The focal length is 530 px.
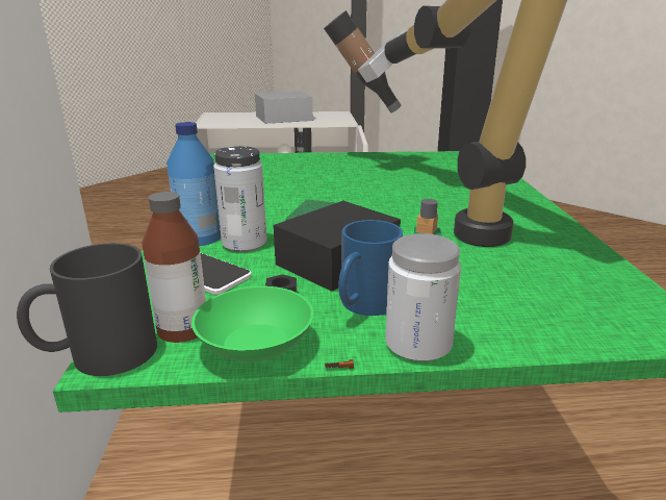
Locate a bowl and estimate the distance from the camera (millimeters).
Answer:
[253, 322], 618 millimeters

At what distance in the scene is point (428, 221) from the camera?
2.489 ft

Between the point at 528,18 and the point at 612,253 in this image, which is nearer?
the point at 528,18

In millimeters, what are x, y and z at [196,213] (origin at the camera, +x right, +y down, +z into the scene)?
(-205, -56, 804)

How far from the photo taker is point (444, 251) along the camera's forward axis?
52.1cm

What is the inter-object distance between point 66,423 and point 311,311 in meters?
0.96

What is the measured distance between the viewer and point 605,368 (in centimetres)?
55.8

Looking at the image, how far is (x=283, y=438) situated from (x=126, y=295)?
110.3cm

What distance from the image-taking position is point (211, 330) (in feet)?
1.92

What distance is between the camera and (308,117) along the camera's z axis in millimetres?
1983

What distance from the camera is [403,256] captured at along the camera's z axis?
20.27 inches

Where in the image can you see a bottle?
(173,268)

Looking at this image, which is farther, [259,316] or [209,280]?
[209,280]

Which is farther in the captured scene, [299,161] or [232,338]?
[299,161]

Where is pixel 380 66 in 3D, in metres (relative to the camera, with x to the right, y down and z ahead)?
(0.096, -0.370, 1.060)

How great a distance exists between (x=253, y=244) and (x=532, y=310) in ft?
1.34

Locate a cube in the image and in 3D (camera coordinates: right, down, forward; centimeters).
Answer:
[427, 225], at (13.7, -3.6, 76.2)

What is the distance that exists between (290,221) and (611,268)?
1.541ft

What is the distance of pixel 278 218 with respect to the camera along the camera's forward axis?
0.93m

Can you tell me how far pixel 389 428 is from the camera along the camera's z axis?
1533 millimetres
